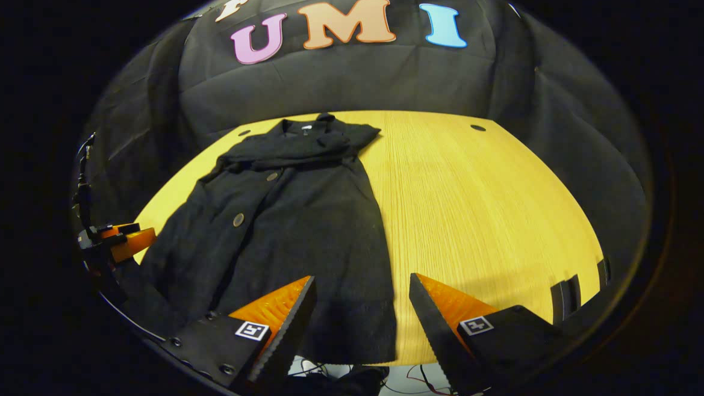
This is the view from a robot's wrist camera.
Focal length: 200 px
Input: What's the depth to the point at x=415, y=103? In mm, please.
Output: 681 mm
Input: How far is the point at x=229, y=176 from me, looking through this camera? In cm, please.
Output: 32.4 cm
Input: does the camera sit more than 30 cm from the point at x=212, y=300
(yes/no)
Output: no
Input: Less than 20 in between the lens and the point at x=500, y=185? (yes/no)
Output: yes
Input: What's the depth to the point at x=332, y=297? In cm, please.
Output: 15.9 cm
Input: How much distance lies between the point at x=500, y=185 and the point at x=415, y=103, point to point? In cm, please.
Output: 55.7 cm
